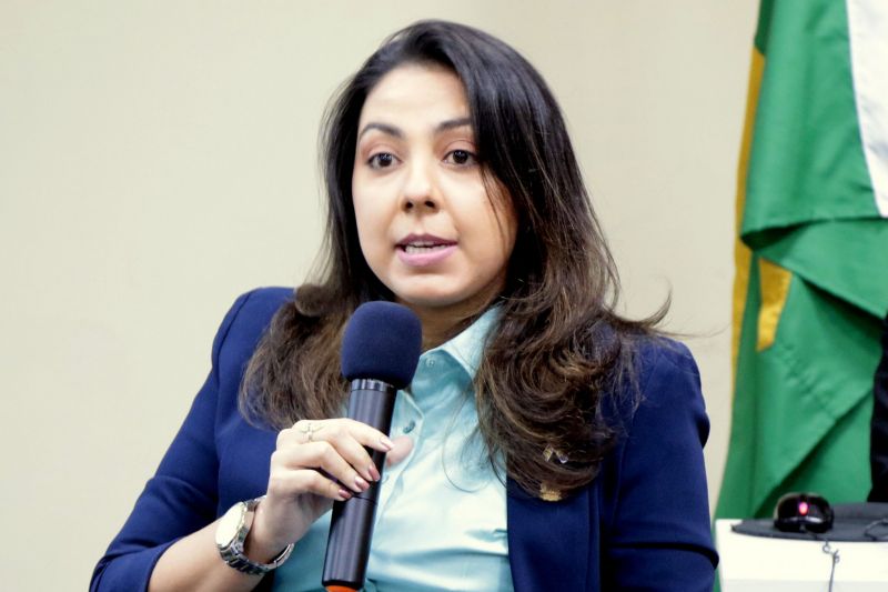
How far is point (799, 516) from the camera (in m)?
4.18
